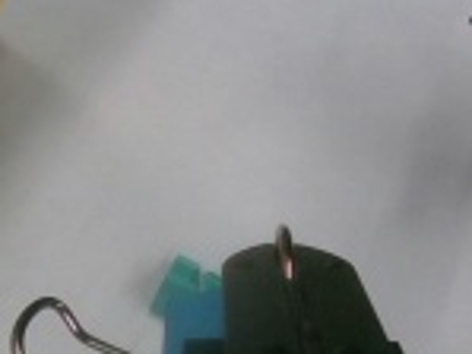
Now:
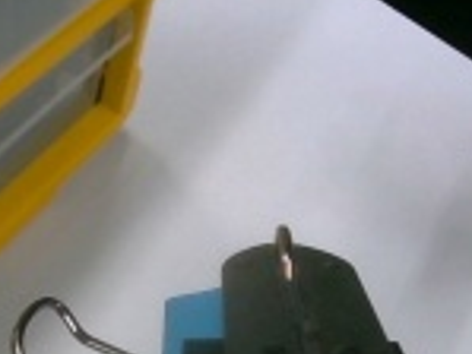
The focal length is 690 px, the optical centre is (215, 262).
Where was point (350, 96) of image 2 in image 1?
out of view
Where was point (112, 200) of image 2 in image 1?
out of view
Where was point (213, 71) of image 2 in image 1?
out of view
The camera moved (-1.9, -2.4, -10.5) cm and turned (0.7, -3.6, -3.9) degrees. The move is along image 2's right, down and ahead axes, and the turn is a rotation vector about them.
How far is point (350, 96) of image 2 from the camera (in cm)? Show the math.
In image 1: out of view, so can't triangulate
Depth by eye: about 50.0 cm
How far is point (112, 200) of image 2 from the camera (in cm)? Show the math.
In image 1: out of view, so can't triangulate
Depth by eye: about 40.5 cm
